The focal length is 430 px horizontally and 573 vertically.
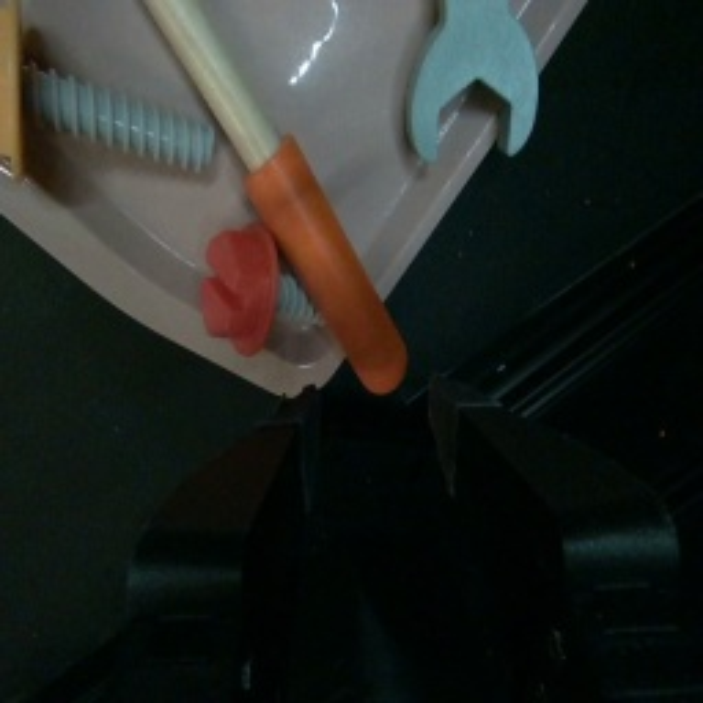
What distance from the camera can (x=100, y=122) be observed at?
104 mm

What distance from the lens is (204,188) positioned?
0.130 m

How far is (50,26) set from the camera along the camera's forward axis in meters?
0.105

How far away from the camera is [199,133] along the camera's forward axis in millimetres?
114

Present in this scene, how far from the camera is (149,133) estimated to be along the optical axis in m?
0.108
